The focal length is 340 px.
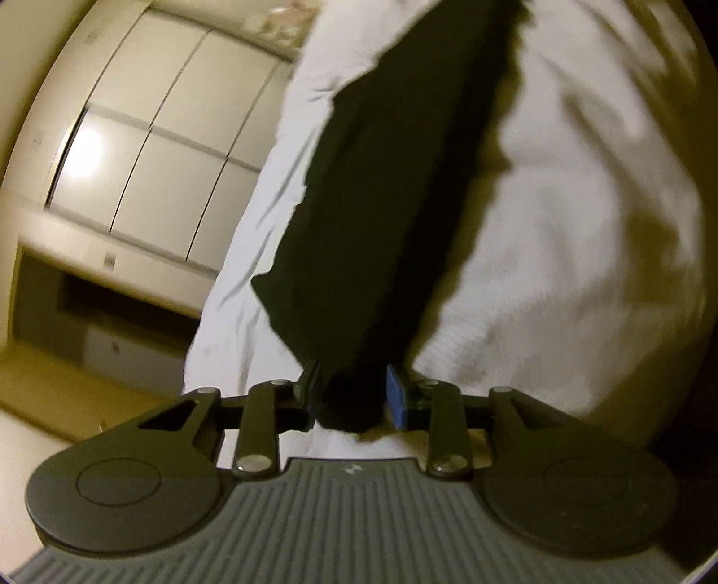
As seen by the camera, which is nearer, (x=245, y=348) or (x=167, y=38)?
(x=245, y=348)

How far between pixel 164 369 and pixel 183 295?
1.530 m

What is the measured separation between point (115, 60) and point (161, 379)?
3.121m

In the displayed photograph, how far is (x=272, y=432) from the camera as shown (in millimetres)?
72

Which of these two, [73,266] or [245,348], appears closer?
[245,348]

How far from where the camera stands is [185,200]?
6.632ft

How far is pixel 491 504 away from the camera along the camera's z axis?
4.7cm

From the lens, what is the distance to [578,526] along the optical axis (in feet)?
0.114

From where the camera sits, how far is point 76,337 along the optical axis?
101.66 inches

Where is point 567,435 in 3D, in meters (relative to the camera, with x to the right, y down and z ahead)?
(0.050, 0.035, 0.061)

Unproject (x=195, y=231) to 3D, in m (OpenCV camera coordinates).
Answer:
(-1.103, -0.378, 2.101)

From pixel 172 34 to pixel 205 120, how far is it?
82.8 centimetres

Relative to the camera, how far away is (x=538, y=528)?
0.038m

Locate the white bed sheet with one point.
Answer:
[583, 247]

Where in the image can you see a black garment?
(381, 215)

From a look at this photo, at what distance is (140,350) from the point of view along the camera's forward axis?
2965 millimetres

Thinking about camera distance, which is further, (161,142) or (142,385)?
(142,385)

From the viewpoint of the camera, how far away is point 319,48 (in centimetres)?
71.9

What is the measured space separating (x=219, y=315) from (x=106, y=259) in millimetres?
1804

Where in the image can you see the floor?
(54, 404)
